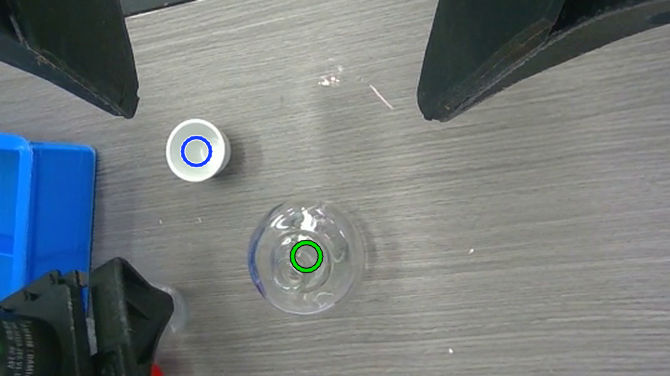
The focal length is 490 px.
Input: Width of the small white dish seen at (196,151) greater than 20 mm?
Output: yes
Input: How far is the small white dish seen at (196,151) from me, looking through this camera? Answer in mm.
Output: 366
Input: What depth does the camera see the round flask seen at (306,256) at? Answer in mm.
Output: 309
